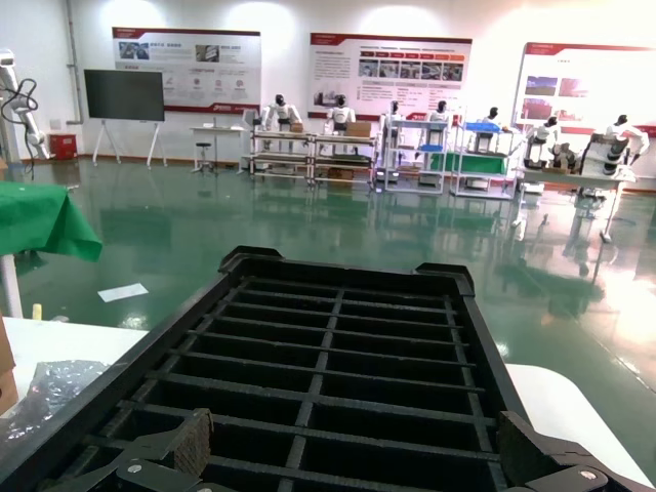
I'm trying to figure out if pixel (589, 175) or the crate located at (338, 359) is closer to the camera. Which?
The crate located at (338, 359) is nearer the lens.

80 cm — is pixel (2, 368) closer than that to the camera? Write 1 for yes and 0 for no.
1

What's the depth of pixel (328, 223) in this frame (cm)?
Close to 459.9 cm.

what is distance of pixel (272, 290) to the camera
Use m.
It's roughly 0.574 m from the lens.

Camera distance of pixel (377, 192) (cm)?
671.9 cm or so.

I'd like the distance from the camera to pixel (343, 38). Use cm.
About 668.8 cm from the camera.

